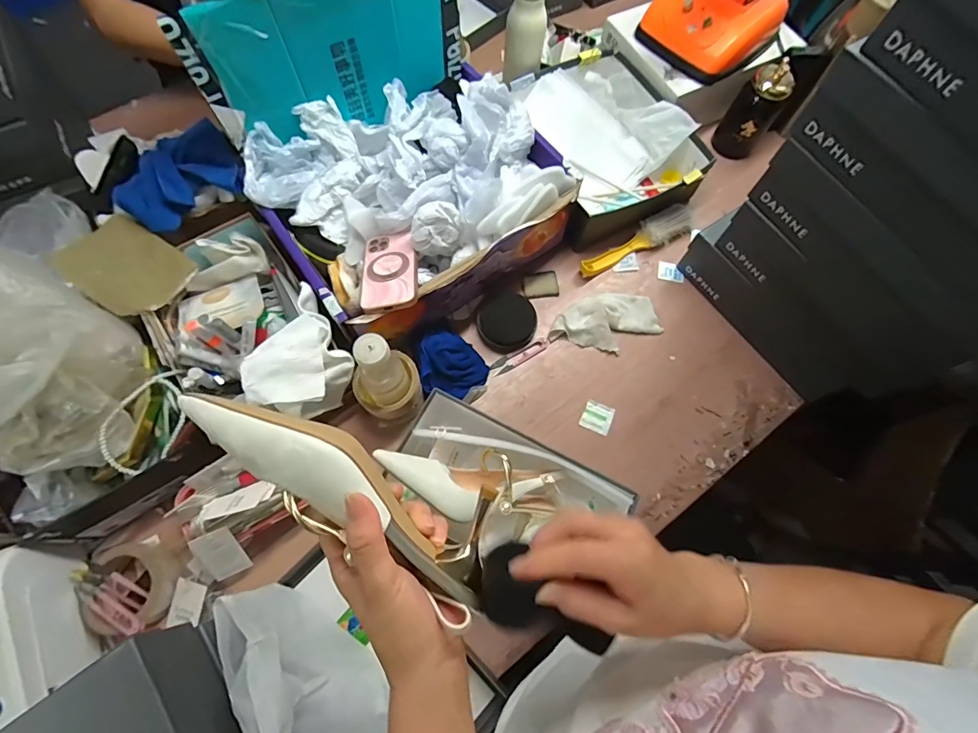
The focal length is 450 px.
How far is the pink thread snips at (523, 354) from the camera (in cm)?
71.4
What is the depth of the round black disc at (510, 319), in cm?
70.7
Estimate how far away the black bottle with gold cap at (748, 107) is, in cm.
79.7
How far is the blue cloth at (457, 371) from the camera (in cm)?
67.6
